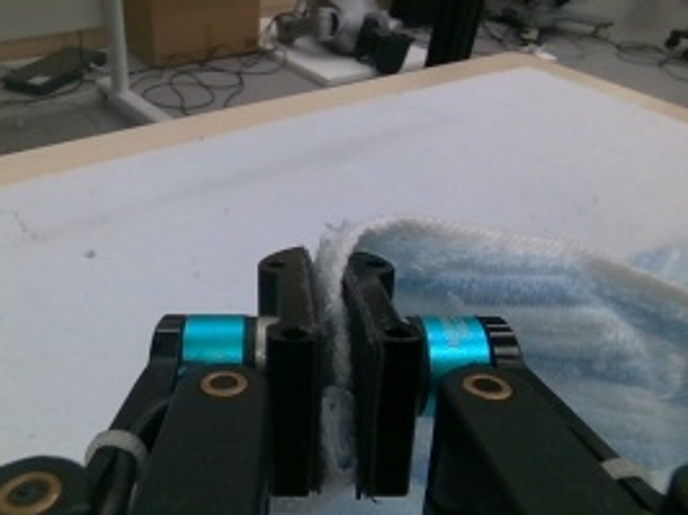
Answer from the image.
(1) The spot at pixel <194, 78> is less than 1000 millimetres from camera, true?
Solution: no
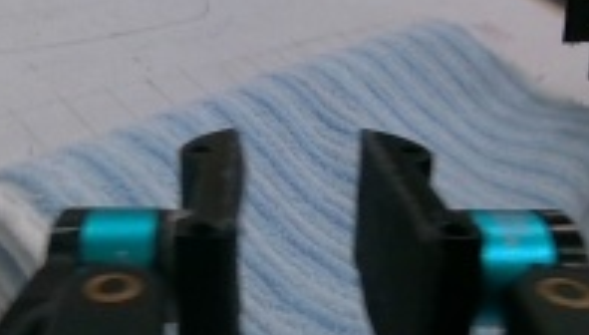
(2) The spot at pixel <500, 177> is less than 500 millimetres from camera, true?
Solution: yes
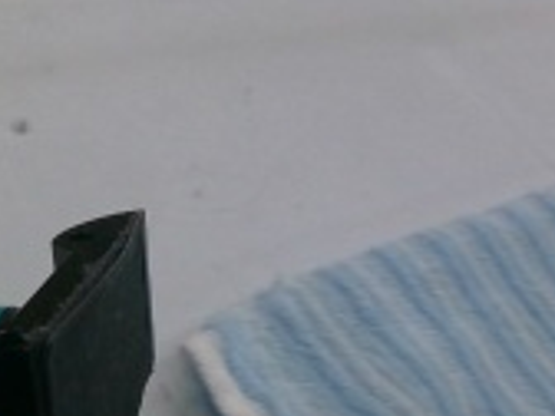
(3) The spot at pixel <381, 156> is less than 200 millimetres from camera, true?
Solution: no
